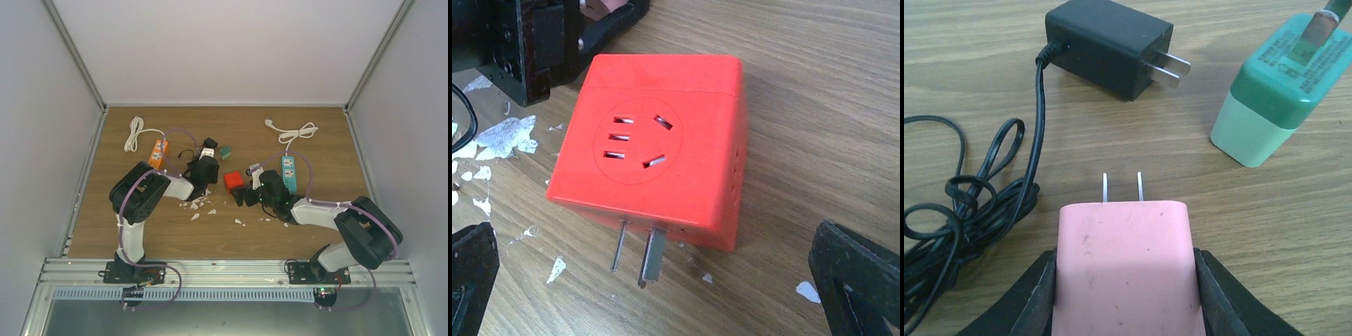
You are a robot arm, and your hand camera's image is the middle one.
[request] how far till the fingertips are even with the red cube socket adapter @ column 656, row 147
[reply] approx. 24 mm
